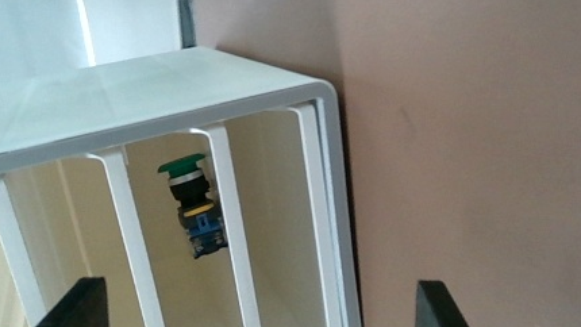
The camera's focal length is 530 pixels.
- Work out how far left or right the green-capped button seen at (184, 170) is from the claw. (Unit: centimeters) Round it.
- left 8 centimetres
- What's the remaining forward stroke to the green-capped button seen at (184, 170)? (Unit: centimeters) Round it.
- 25 centimetres
